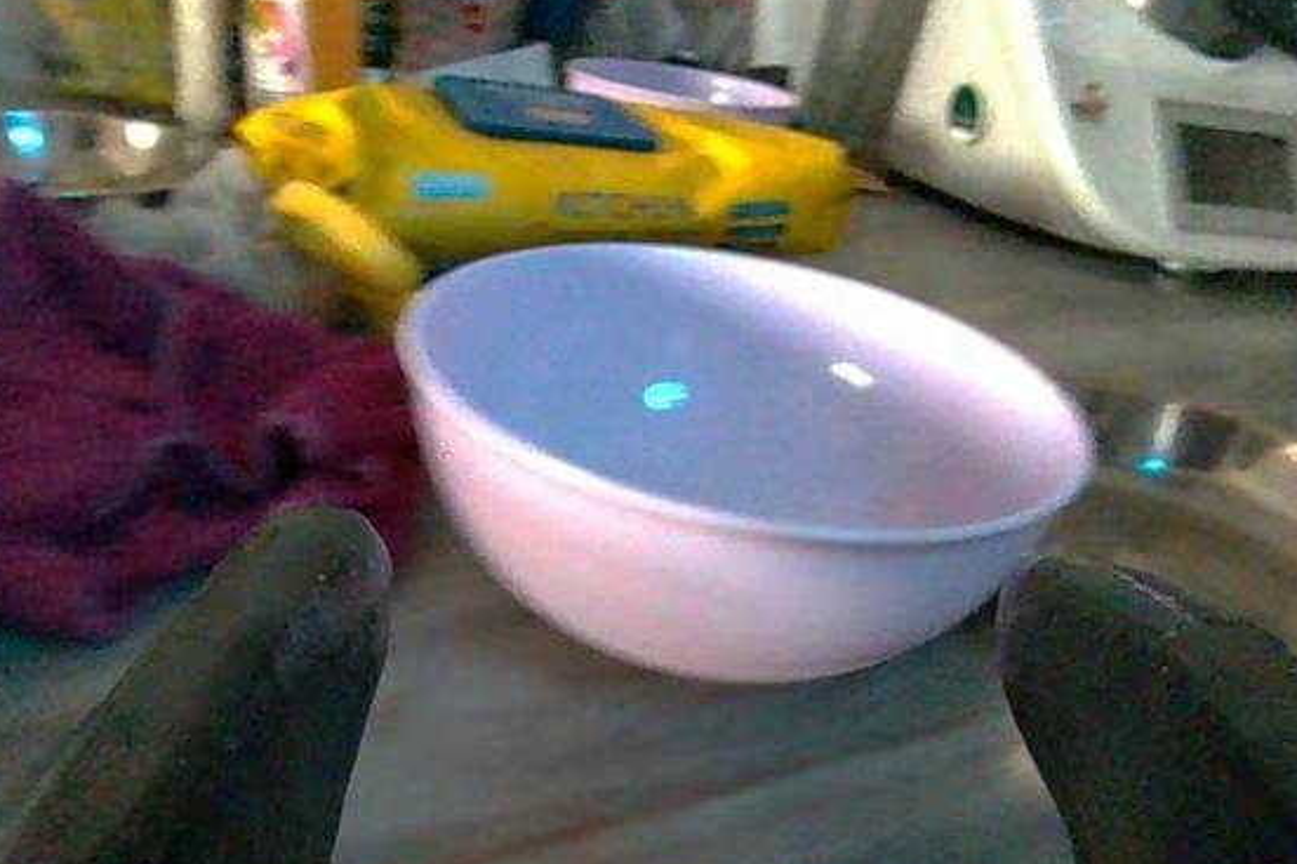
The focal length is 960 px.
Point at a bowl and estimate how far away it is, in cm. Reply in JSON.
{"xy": [735, 467], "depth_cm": 25.3}
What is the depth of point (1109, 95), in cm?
53.4
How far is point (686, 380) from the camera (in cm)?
25.9
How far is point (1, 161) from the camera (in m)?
0.378
